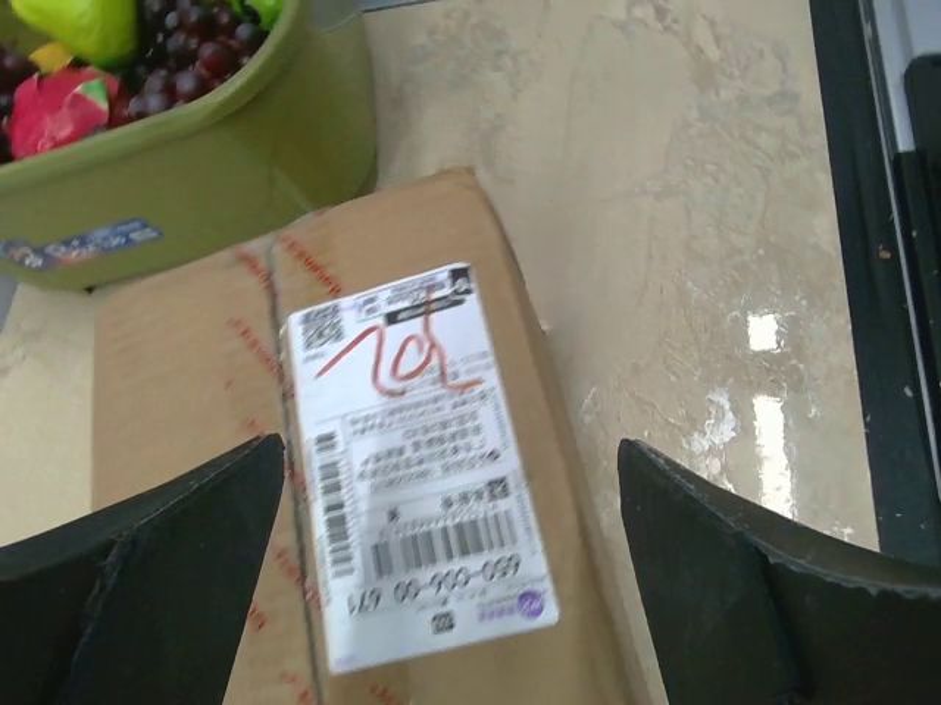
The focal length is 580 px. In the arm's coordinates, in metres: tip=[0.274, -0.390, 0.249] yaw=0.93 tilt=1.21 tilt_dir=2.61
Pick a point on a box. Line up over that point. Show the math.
Box: pixel (194, 381)
Spot straight below the gripper: (492, 477)
Gap right in the image ~ -0.119 m
Gap up in the image ~ 0.041 m
Image right, in the arm's axes = (cos(yaw), sin(yaw)) = (cos(0.93), sin(0.93)) = (0.598, 0.802)
Image up, in the arm's axes = (-sin(yaw), cos(yaw)) = (-0.802, 0.598)
Move = gap right * image right + gap up * image up = -0.119 * (0.598, 0.802) + 0.041 * (-0.802, 0.598) = (-0.104, -0.071) m
Target = tip + move = (0.274, -0.390) + (-0.104, -0.071) = (0.170, -0.461) m
Distance to move = sqrt((-0.104)**2 + (-0.071)**2) = 0.126 m
Lined up to begin with (within 0.02 m)? 0.126 >= 0.02, so no
